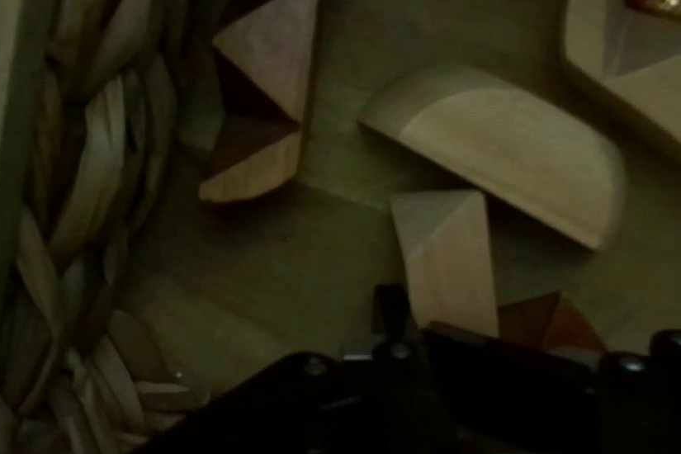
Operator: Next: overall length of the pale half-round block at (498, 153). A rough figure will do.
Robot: 62mm
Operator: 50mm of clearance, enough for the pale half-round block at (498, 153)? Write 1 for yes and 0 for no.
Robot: 1
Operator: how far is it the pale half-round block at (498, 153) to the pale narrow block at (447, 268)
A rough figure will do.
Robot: 29mm
